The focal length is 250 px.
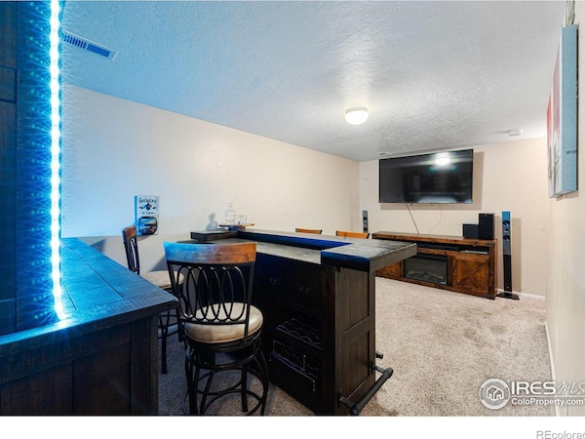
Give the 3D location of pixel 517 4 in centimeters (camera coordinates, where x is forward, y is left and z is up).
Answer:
(136, -121, 116)

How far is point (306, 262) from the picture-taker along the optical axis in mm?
1547

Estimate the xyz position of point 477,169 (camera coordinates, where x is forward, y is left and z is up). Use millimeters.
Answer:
(4277, -3142, 856)

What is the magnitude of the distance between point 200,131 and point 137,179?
96 centimetres

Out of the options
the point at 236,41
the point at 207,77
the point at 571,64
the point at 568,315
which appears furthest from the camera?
the point at 207,77

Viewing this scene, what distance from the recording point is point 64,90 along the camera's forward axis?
2194mm

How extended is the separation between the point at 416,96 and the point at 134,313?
9.29 ft

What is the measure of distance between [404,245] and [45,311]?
1.70 metres

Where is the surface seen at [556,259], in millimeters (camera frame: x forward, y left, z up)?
(1866, -1942, -298)

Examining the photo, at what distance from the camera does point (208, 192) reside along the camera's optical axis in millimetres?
3114

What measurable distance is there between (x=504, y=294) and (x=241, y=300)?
407cm

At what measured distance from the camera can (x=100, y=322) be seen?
66 centimetres

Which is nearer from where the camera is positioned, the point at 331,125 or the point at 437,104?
the point at 437,104

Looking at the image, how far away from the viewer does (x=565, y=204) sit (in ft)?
4.79

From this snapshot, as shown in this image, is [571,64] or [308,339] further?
[308,339]

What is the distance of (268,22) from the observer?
1.47 meters

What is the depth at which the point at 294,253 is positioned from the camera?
6.04ft

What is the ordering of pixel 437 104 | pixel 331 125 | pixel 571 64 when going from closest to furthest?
1. pixel 571 64
2. pixel 437 104
3. pixel 331 125

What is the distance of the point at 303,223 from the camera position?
175 inches

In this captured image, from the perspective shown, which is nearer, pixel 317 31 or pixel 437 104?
pixel 317 31

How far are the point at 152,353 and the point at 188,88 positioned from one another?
224 cm

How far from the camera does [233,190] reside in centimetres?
337

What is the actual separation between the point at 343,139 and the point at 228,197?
2.02m
